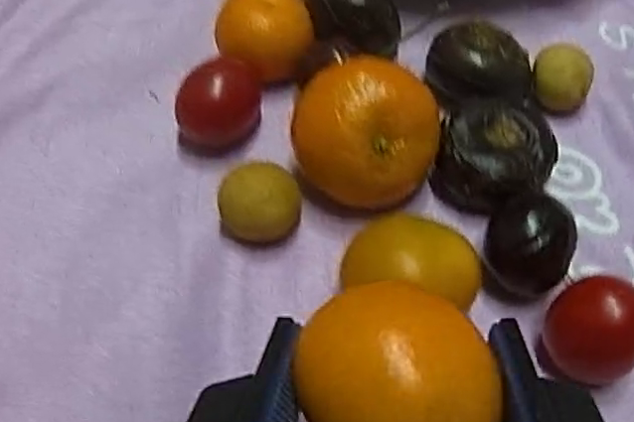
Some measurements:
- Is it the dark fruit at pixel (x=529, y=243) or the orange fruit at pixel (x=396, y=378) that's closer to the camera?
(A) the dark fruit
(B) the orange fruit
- (B) the orange fruit
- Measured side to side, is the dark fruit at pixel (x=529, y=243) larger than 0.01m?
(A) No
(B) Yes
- (B) Yes
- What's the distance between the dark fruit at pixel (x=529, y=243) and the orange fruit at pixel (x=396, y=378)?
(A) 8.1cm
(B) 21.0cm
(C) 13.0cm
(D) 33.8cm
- (A) 8.1cm
